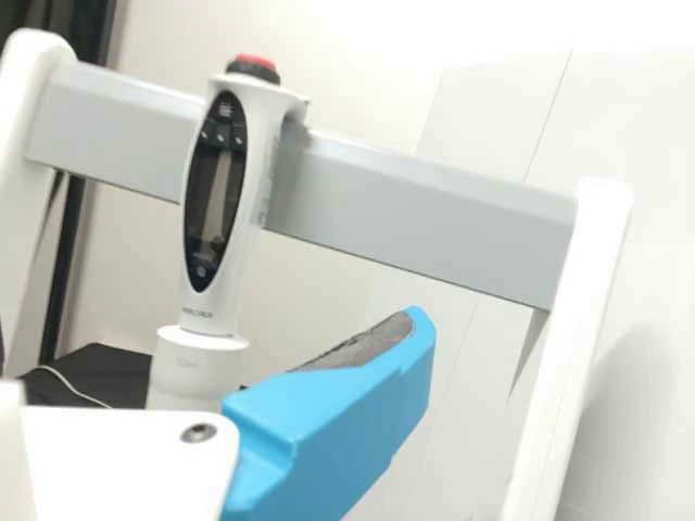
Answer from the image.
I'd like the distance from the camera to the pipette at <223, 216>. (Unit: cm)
19.4 centimeters
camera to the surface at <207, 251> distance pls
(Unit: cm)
19.6 centimeters
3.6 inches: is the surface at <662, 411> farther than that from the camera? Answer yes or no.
yes
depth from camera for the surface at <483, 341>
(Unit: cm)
33.3 centimeters
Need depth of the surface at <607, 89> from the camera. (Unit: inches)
11.1 inches
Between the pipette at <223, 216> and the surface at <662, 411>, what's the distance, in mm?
224 millimeters
